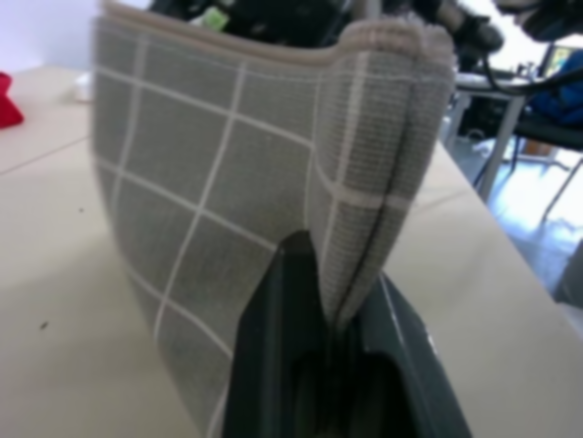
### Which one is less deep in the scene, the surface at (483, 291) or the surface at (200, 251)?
The surface at (200, 251).

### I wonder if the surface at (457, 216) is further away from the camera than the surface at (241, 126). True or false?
True.

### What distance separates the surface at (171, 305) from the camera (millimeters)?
121 mm.

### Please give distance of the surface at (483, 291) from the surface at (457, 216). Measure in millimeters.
90 mm.

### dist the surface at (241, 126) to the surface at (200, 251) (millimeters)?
42 mm.

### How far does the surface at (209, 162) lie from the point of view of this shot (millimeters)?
120 mm.

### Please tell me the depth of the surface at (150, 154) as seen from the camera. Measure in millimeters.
132 mm.

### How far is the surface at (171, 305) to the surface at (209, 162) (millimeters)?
50 mm.

